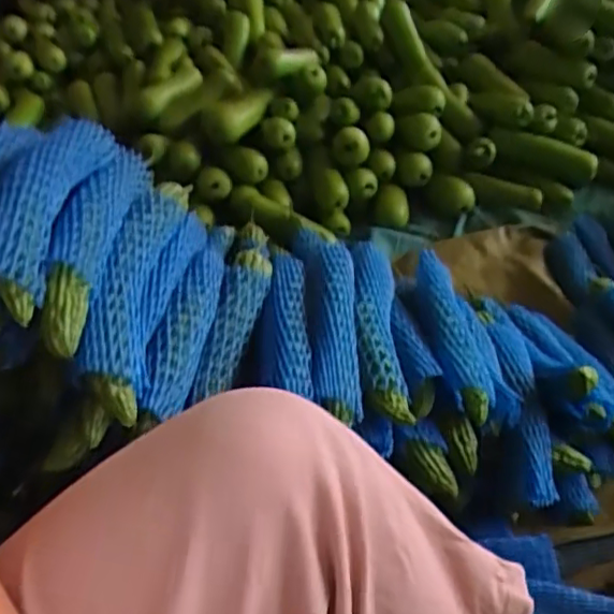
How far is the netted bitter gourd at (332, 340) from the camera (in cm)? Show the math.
Edges: (319, 235), (348, 426)
Physical size ~ 21.3 cm
Size in the image = sqrt((348 - 319)**2 + (426 - 235)**2) = 193 px
Focal length ~ 640 px
Depth = focal length * physical size / size in the image = 640 * 21.3 / 193 = 70.6 cm
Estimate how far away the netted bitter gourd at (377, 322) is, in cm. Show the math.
Edges: (365, 242), (393, 421)
Physical size ~ 20.6 cm
Size in the image = sqrt((393 - 365)**2 + (421 - 242)**2) = 181 px
Depth = focal length * physical size / size in the image = 640 * 20.6 / 181 = 72.8 cm
